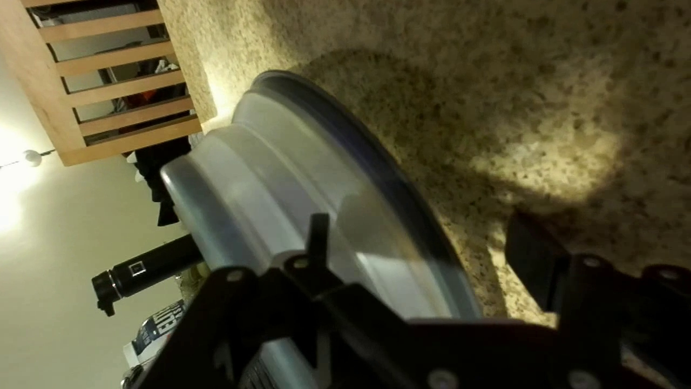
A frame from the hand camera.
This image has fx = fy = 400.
### Are the camera and the spot at pixel [580, 167] separated by more than 300 mm? Reply YES or NO.
NO

### How far back from the lens is the spot at pixel [264, 260] (mm)? Tell me briefly.
Looks like 156 mm.

### checking depth order, the spot at pixel [404, 289] or the spot at pixel [142, 215] nearer the camera? Tell me briefly.
Going with the spot at pixel [404, 289].

### what depth is the spot at pixel [53, 121] at
In mm, please. Tell me briefly.
About 837 mm.

